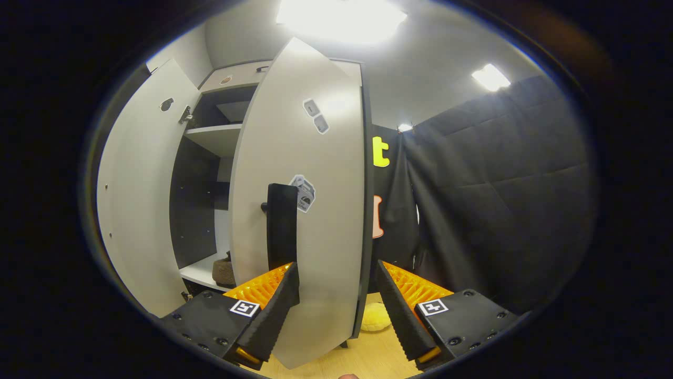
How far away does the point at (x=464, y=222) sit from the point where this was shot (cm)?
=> 71 centimeters
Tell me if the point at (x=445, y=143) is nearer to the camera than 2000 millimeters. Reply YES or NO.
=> YES
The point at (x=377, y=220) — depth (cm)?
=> 104 centimeters
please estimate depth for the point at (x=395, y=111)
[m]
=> 1.26 meters
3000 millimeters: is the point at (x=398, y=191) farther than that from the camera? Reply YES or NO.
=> NO
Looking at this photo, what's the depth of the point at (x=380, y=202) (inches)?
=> 43 inches
